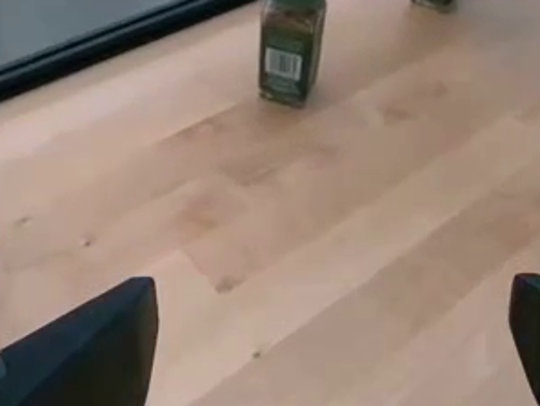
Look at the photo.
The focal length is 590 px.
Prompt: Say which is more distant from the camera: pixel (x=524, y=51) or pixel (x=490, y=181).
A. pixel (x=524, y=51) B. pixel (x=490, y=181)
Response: A

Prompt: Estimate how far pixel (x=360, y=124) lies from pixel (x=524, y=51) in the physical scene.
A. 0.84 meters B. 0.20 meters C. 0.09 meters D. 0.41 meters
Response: B

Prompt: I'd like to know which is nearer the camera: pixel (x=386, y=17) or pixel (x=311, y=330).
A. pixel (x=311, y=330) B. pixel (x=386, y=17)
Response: A

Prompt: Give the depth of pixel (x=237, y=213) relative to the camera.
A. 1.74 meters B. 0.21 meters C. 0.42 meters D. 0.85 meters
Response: C

